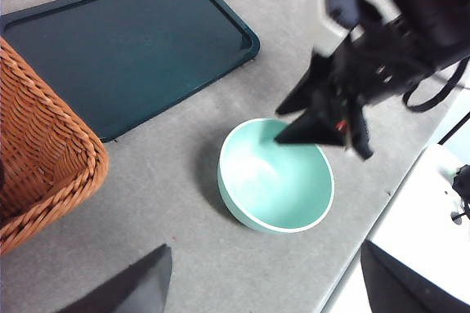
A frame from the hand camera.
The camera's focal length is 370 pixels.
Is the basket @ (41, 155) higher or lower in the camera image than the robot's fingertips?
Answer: Higher
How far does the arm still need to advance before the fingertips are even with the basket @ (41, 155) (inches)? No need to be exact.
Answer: 7 in
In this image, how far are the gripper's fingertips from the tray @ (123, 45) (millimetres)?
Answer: 365 mm
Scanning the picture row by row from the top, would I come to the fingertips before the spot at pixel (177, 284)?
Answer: Yes
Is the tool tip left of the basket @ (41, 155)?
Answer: No
